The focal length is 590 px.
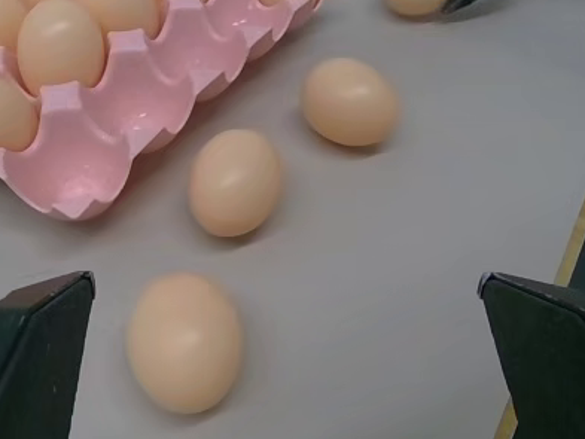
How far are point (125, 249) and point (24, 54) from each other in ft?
0.330

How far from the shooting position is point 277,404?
20.0cm

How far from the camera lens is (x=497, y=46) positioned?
1.206 ft

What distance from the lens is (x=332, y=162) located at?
11.17 inches

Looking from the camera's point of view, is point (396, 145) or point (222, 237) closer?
point (222, 237)

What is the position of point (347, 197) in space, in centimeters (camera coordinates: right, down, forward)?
(2.4, -1.0, 27.0)

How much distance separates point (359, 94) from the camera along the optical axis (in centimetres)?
27.3

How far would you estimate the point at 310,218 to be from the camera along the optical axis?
25.9cm

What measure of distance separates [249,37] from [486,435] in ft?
0.677

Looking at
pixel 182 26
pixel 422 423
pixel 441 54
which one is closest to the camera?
pixel 422 423

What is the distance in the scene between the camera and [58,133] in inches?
9.53

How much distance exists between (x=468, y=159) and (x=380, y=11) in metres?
0.133

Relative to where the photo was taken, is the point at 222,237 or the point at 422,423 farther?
the point at 222,237

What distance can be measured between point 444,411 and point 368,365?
3.0cm

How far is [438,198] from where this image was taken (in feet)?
0.908

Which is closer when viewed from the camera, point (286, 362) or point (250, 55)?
point (286, 362)

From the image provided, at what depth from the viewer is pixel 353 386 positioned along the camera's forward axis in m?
0.209

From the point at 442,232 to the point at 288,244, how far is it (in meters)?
0.069

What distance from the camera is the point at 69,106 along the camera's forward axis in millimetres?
242

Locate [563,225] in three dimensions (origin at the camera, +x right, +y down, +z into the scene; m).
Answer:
(0.122, 0.003, 0.277)

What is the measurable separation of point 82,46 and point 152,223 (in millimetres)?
86

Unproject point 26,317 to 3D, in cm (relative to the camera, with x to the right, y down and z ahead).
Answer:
(-3.4, 1.3, 7.2)

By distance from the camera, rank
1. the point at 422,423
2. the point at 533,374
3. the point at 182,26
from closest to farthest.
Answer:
the point at 533,374 → the point at 422,423 → the point at 182,26
